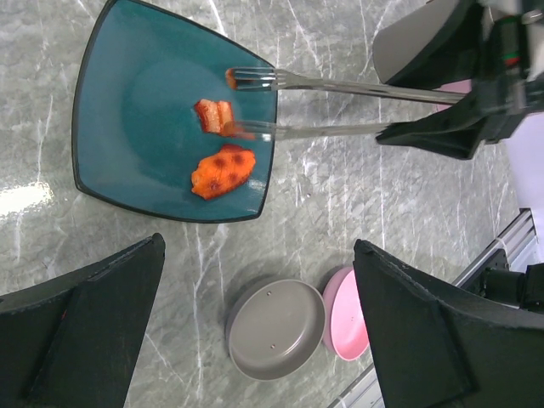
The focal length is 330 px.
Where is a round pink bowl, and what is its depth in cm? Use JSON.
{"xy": [346, 336], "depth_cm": 42.3}
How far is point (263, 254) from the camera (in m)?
0.369
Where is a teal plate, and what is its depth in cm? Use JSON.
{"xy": [151, 63], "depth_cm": 29.3}
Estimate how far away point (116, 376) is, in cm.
10.7
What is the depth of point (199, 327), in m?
0.324
